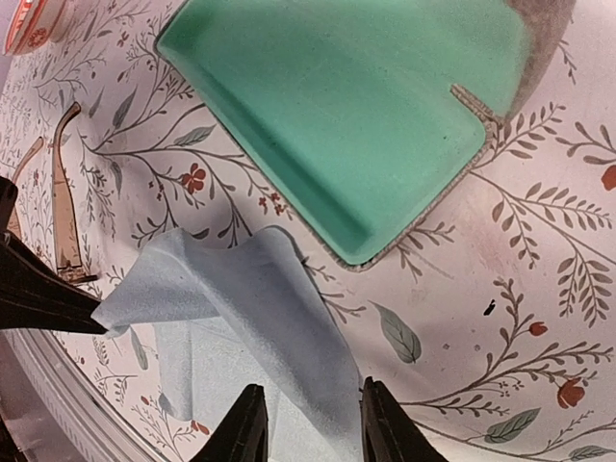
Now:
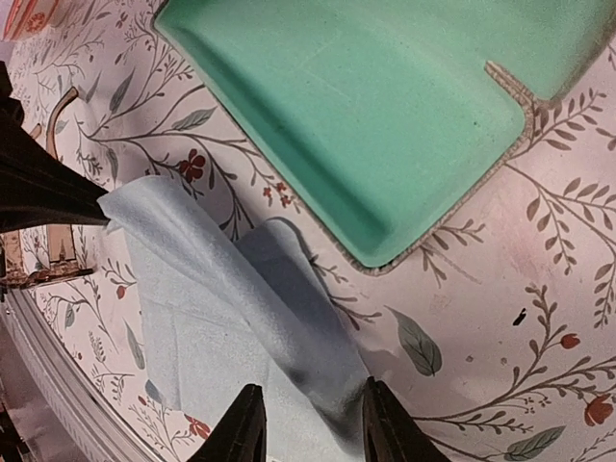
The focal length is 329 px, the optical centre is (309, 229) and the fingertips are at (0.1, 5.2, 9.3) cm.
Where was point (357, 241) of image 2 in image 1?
[342, 242]
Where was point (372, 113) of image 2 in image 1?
[354, 130]
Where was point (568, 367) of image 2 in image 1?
[538, 352]
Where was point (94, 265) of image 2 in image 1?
[99, 271]
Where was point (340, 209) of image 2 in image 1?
[327, 215]
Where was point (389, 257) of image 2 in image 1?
[369, 255]
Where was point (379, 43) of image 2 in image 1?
[360, 68]
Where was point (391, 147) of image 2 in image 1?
[371, 160]
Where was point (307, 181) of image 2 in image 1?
[298, 191]
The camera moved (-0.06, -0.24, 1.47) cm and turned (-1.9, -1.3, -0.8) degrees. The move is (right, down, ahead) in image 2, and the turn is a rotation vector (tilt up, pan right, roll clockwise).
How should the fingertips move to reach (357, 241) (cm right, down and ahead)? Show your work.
In image 1: (342, 242)
Lens distortion: small
Corrected for the turn = (342, 242) rotated by (1.9, 1.3, 0.8) degrees = (349, 232)
Disparity in y = 232 - 241 = -9 px, too small to triangulate
Depth ≈ 9.2 cm
Right of the camera = (x - centre x) * depth / focal length = (357 - 309) * 9.2 / 329 = 1.3 cm
Down from the camera = (y - centre y) * depth / focal length = (241 - 229) * 9.2 / 329 = 0.3 cm
Offset = (right, down, depth) - fingertips = (1.3, 0.3, 9.2) - (0.1, 5.2, 9.3) = (1.2, -4.9, -0.1) cm
If I closed now, would that point be between the fingertips? no
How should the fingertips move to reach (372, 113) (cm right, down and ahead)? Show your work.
In image 1: (354, 130)
Lens distortion: small
Corrected for the turn = (354, 130) rotated by (1.9, 1.3, 0.8) degrees = (364, 118)
Disparity in x = 364 - 372 = -8 px, too small to triangulate
Depth ≈ 10.1 cm
Right of the camera ≈ 2.0 cm
Down from the camera ≈ -3.8 cm
Offset = (right, down, depth) - fingertips = (2.0, -3.8, 10.1) - (0.1, 5.2, 9.3) = (1.9, -9.0, 0.8) cm
If I closed now, would that point be between the fingertips? no
